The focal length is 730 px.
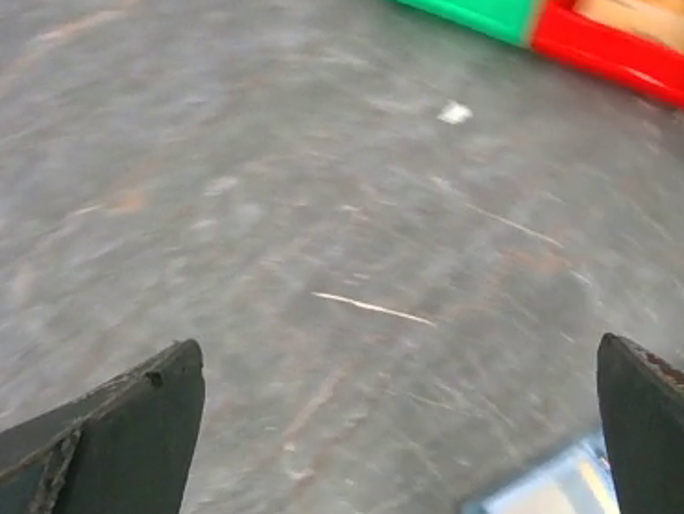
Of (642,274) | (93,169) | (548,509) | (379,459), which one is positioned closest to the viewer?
(548,509)

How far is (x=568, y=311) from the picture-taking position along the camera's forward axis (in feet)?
1.314

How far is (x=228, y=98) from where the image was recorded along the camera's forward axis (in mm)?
482

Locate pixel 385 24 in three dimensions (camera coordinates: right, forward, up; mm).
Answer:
(30, 494, 158)

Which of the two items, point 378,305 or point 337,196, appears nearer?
point 378,305

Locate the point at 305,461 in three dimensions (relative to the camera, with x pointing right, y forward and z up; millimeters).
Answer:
(-19, 384, -108)

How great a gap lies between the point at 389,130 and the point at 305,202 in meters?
0.071

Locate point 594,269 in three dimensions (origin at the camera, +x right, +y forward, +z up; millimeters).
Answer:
(146, 409, -7)

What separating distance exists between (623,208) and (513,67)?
4.76 inches

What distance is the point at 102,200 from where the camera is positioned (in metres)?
0.461

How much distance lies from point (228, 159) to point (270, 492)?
0.671 feet

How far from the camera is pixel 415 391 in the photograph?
0.392 metres

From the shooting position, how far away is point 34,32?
20.50 inches

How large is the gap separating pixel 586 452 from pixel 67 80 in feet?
1.322

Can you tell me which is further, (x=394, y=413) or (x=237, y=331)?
(x=237, y=331)

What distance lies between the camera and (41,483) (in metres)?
0.087

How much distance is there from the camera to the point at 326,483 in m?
0.378

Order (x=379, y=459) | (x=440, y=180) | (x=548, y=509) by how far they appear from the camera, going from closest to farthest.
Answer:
1. (x=548, y=509)
2. (x=379, y=459)
3. (x=440, y=180)

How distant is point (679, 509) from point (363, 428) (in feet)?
0.963

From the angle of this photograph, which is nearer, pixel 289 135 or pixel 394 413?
pixel 394 413

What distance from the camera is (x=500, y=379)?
0.389 m

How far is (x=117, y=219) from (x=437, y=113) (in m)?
0.209

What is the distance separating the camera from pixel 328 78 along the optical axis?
18.93 inches
